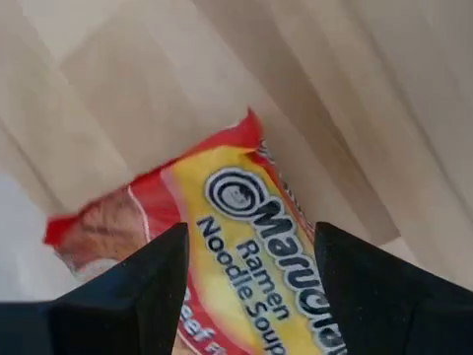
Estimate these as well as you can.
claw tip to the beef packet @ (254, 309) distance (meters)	0.03
